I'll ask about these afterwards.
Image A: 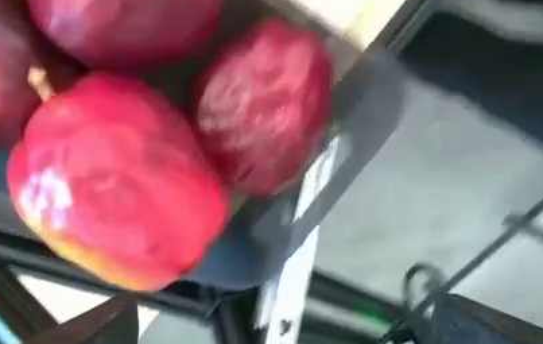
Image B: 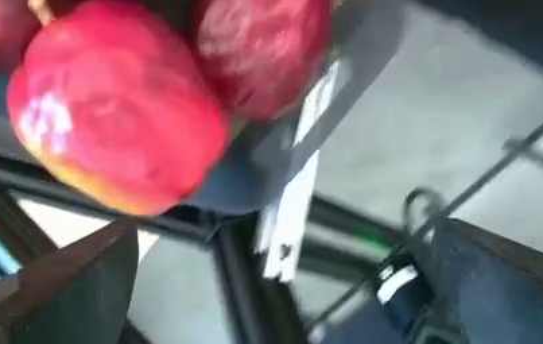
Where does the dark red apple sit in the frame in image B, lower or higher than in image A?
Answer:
higher
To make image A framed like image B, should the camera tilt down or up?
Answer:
down
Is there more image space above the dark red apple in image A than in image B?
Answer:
yes
